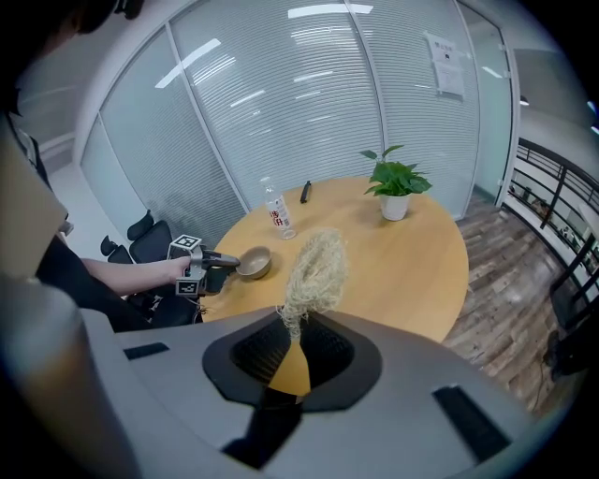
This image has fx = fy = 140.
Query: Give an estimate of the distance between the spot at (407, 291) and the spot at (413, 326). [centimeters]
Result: Approximately 7.7 cm.
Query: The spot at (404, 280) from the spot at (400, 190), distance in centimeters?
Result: Approximately 23.7 cm.
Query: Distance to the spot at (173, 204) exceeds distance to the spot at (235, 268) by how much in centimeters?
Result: Approximately 64.8 cm.
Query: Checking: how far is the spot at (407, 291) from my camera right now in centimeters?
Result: Approximately 24.9 cm.
